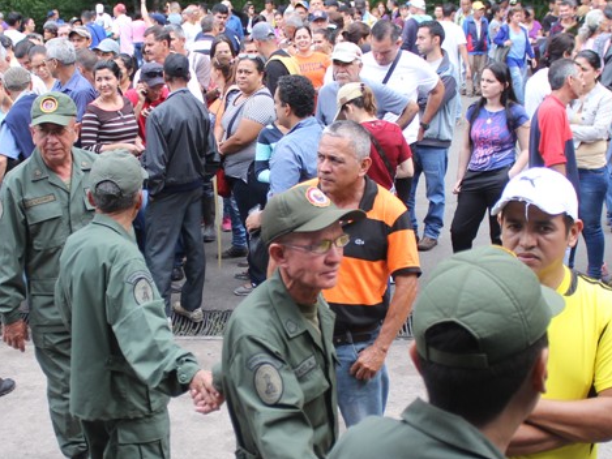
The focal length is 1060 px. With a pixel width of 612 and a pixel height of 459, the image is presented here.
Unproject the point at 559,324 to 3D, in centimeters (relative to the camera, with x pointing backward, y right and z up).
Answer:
(-312, 74, -28)

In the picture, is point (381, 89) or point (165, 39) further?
point (165, 39)

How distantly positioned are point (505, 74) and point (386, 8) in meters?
14.1

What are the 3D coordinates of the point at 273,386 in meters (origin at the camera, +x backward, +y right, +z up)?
(-3.14, -0.10, -0.47)

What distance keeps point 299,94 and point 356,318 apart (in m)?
2.33

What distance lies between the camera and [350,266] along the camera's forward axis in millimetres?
4668

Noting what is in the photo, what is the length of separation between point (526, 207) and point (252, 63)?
5.26 metres

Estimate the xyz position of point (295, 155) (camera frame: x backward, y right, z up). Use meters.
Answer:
(-6.36, -0.06, 0.44)

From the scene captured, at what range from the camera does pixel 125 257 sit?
4.31 m

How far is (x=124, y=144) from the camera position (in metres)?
8.29

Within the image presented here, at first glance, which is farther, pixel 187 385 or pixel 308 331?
pixel 187 385

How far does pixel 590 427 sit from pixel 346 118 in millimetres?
4195

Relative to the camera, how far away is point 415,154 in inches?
381

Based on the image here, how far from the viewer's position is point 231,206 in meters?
10.4

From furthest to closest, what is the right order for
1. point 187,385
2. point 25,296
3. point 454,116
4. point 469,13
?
1. point 469,13
2. point 454,116
3. point 25,296
4. point 187,385

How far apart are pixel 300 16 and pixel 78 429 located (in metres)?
11.3

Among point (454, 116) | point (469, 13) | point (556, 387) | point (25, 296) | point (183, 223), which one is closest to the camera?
point (556, 387)

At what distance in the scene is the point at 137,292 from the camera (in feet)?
13.9

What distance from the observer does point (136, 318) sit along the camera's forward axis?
4219mm

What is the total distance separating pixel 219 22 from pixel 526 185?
40.8ft

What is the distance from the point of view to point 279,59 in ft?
33.7

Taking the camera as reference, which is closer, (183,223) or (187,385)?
(187,385)

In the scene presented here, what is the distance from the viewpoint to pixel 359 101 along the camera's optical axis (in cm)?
673
